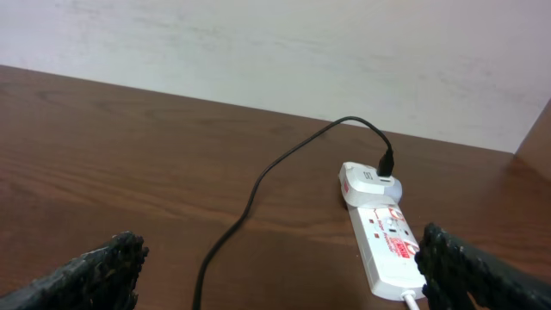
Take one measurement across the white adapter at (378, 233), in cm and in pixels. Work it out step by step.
Physical size: about 6.3 cm
Endpoints: (357, 240), (407, 225)
Size in pixels = sqrt((407 - 357)^2 + (240 - 225)^2) = 52 px
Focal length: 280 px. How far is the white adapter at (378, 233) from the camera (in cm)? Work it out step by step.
Depth = focal length * physical size / size in pixels = 280 * 6.3 / 52 = 33.9 cm
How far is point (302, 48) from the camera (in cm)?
55.1
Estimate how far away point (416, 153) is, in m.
0.554
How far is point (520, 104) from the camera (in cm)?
58.8
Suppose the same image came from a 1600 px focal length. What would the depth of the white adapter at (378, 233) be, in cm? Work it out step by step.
Depth = focal length * physical size / size in pixels = 1600 * 6.3 / 52 = 193.8 cm
